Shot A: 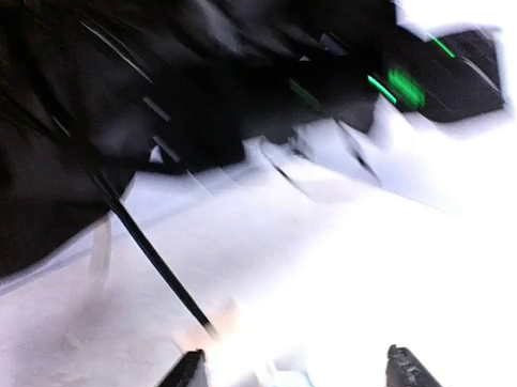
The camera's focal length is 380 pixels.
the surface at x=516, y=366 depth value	352 mm
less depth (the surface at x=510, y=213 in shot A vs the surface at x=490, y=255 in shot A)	the surface at x=490, y=255 in shot A
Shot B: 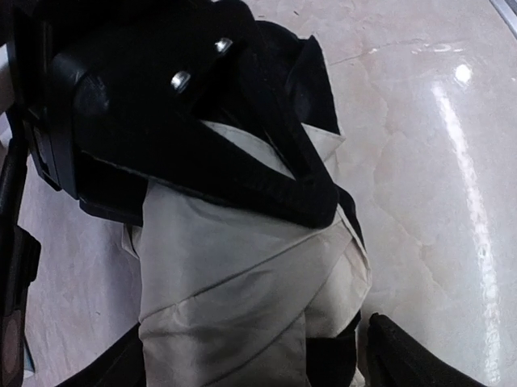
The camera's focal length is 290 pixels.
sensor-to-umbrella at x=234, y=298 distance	76 mm
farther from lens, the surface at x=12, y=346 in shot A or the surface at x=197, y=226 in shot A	the surface at x=197, y=226 in shot A
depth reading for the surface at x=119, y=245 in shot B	175 mm
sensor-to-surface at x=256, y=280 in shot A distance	526 mm
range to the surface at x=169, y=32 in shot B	61 mm
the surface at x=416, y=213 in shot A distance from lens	665 mm
